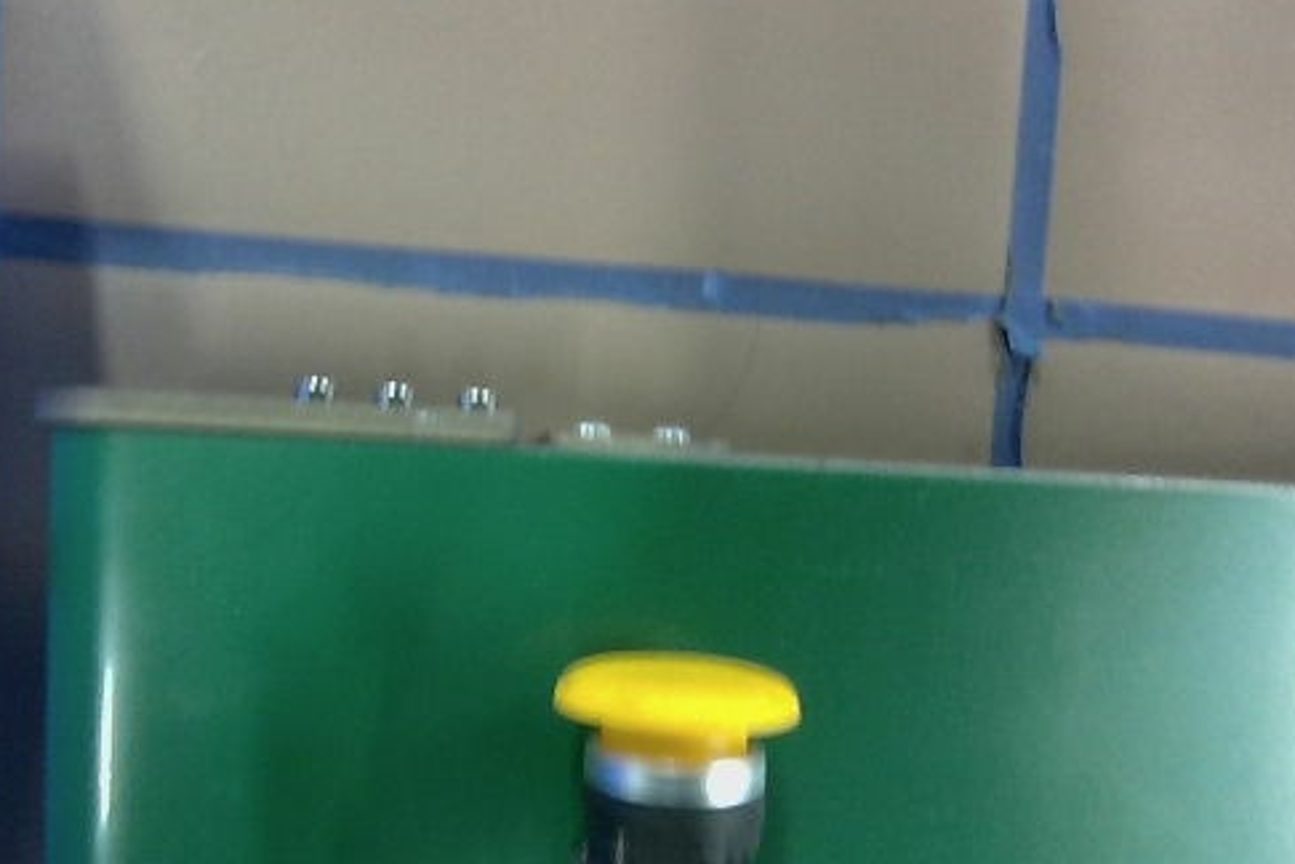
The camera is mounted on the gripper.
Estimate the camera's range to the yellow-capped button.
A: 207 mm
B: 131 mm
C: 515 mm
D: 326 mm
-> A
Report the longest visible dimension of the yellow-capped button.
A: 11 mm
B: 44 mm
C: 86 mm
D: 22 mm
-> B
